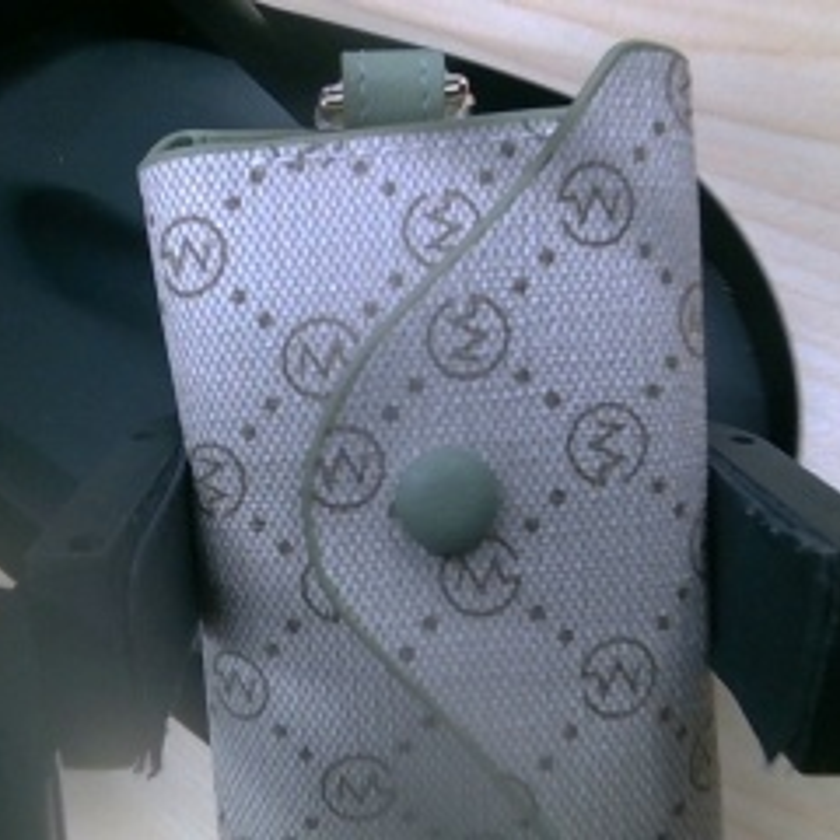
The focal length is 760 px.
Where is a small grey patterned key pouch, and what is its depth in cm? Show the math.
Position in the image: (432, 274)
Edges: (194, 475), (700, 438)
Size in the image = sqrt((700 - 194)**2 + (475 - 438)**2) = 507 px
True size ~ 5.4 cm
Distance = focal length * true size / size in the image = 760 * 5.4 / 507 = 8.1 cm
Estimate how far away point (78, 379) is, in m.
0.222
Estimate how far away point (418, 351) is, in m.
0.076
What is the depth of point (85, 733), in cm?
7.1
